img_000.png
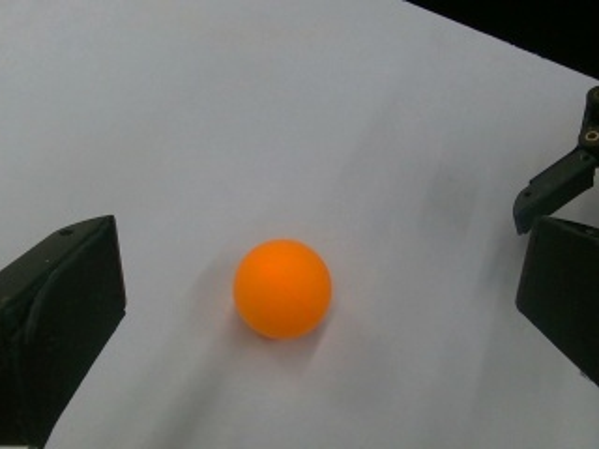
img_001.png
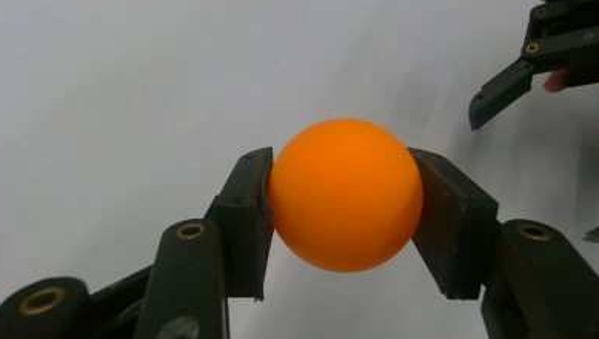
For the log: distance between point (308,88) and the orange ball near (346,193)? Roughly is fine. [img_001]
Approx. 16 centimetres
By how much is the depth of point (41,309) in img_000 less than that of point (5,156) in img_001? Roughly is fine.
12 centimetres
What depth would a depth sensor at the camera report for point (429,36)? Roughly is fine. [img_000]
Approx. 32 centimetres
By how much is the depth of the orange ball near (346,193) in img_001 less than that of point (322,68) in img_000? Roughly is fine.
20 centimetres
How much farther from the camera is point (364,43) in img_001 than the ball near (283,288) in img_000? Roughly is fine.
11 centimetres
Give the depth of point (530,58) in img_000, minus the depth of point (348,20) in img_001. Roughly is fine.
7 centimetres
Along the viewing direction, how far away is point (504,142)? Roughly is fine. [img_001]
Approx. 24 centimetres
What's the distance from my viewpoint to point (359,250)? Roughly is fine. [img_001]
Approx. 8 centimetres
